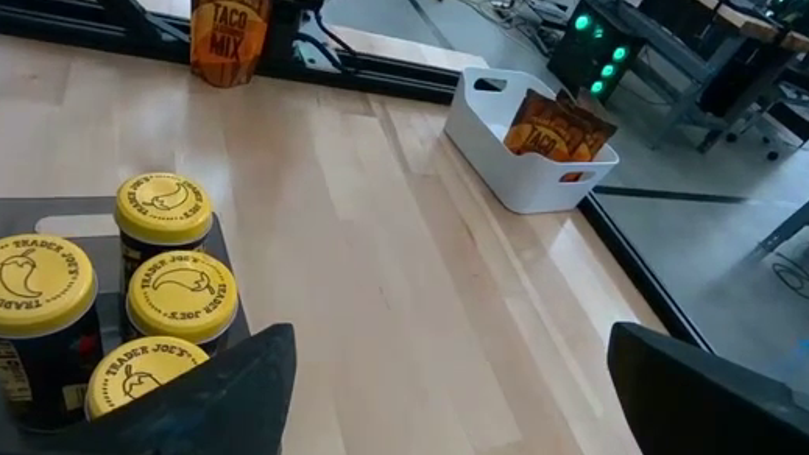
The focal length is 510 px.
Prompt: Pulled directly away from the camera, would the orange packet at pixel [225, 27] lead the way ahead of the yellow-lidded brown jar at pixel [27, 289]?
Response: Yes

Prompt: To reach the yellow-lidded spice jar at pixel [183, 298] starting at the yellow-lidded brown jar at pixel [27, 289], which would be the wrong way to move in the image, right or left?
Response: Left

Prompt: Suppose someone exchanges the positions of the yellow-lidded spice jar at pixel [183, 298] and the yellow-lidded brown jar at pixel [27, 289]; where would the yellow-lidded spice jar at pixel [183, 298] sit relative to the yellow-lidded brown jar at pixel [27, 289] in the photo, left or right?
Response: Left

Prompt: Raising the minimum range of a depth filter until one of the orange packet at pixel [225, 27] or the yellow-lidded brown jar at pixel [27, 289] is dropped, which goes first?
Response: The yellow-lidded brown jar

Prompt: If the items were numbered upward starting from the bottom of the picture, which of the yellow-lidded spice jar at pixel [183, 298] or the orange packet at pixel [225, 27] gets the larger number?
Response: The orange packet

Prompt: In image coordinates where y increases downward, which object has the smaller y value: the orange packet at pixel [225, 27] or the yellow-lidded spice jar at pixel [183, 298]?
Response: The orange packet

